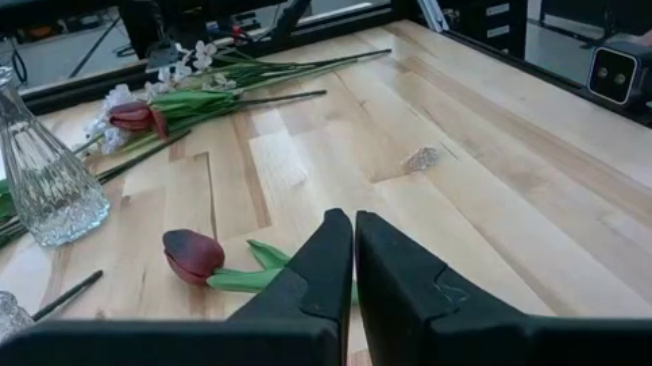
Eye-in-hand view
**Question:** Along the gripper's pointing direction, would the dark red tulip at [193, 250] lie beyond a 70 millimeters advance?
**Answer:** yes

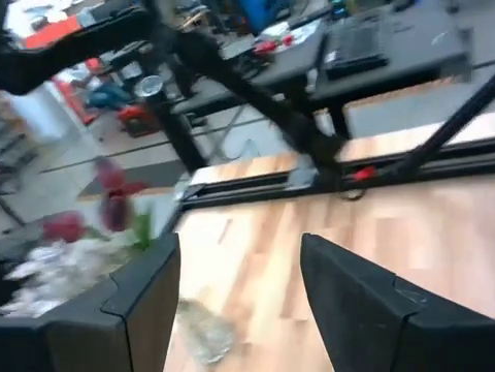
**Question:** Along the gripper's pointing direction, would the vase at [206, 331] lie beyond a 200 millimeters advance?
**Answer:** yes

